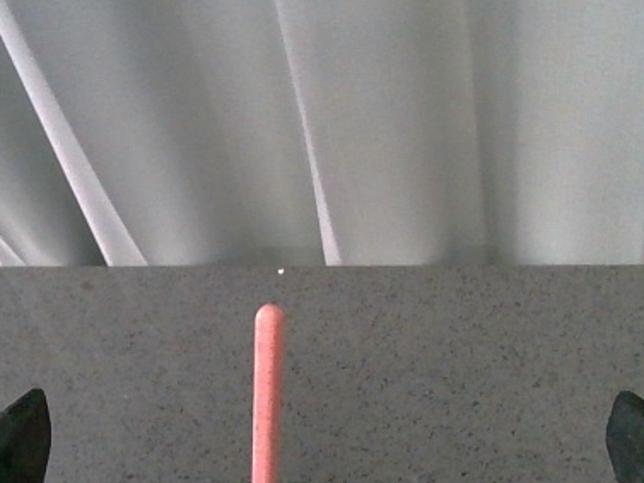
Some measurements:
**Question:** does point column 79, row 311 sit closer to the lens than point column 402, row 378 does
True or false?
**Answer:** false

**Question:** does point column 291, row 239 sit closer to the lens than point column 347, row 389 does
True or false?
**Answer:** false

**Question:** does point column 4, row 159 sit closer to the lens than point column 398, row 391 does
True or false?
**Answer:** false

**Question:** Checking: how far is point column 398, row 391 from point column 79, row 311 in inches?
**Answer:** 11.0

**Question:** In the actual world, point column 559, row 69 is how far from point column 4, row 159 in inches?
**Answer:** 16.4

